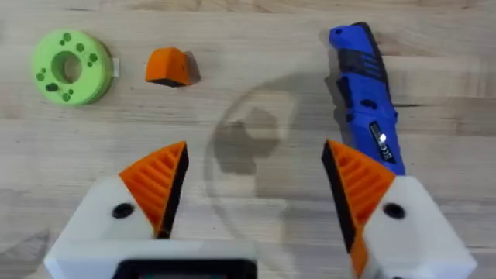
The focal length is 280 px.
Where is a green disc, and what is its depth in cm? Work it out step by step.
Pixel: (66, 45)
Endpoints: (32, 67), (111, 67)
Span in pixels = 111 - 32 = 79 px
Physical span ≈ 9.1 cm
Distance from the camera = focal length * physical span / span in pixels = 280 * 9.1 / 79 = 32.3 cm
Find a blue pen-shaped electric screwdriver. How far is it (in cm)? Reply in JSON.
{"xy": [362, 84], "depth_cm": 30.2}
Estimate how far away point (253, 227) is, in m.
0.361
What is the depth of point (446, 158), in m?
0.342
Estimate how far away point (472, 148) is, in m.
0.339
